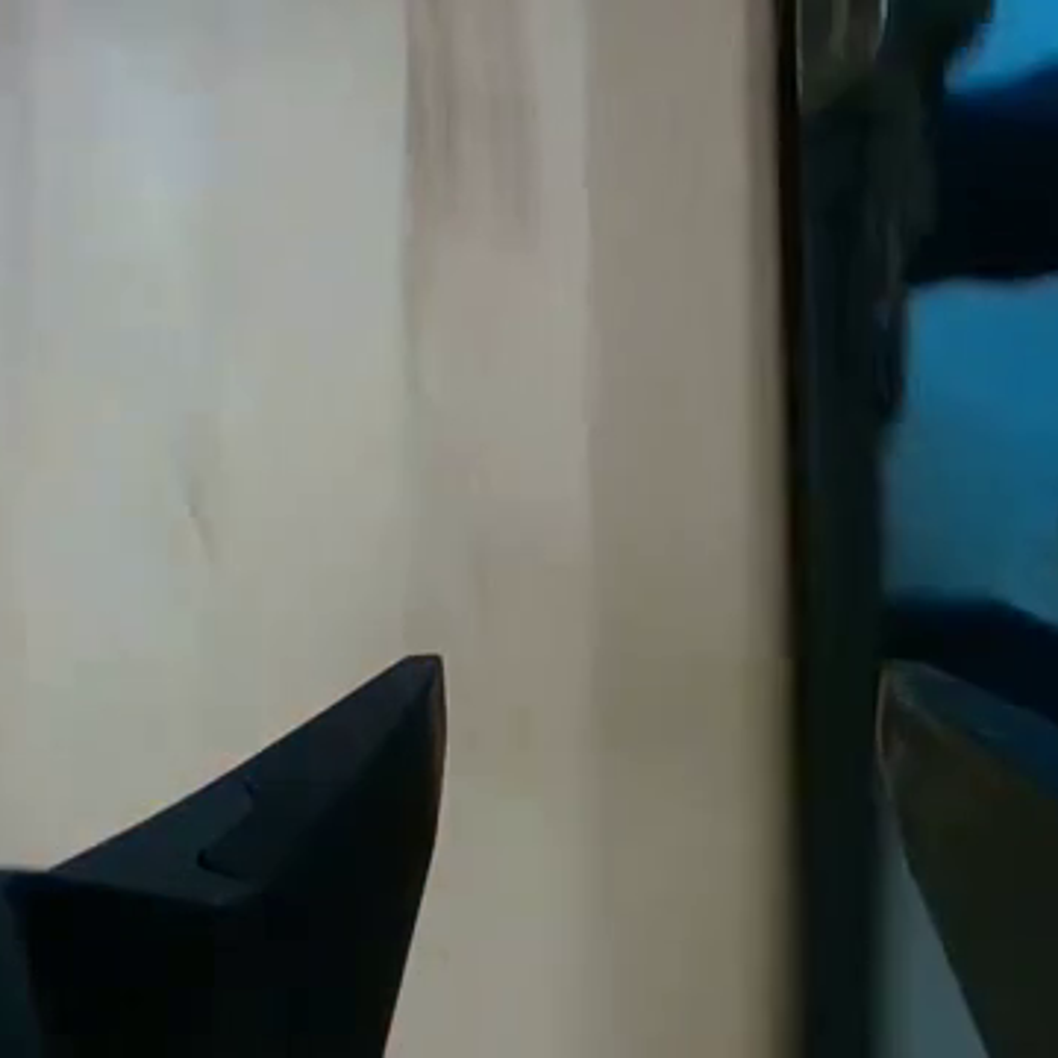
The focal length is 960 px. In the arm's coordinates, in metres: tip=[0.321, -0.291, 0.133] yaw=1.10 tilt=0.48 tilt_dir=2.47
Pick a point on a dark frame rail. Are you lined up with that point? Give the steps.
Dark frame rail: at (833, 533)
Where the gripper would land: (543, 679)
Gap right in the image ≈ 0.075 m
Gap up in the image ≈ 0.036 m
Image right, in the arm's axes = (cos(yaw), sin(yaw)) = (cos(1.10), sin(1.10)) = (0.454, 0.891)
Image up, in the arm's axes = (-sin(yaw), cos(yaw)) = (-0.891, 0.454)
Move = gap right × image right + gap up × image up = 0.075 × (0.454, 0.891) + 0.036 × (-0.891, 0.454) = (0.002, 0.083) m
Goal = tip + move = (0.321, -0.291) + (0.002, 0.083) = (0.323, -0.208) m
Distance to move = √(0.002² + 0.083²) = 0.083 m
Lined up (within 0.02 m)? 0.083 ≥ 0.02, so no
